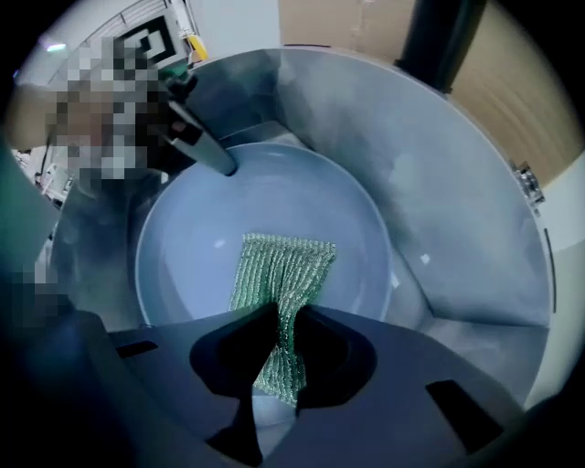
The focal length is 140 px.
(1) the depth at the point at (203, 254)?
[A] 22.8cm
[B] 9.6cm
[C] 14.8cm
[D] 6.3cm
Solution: [C] 14.8cm
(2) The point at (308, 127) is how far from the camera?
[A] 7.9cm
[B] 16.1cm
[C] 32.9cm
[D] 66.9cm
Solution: [B] 16.1cm
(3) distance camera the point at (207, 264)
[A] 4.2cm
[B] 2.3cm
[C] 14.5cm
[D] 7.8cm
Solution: [C] 14.5cm
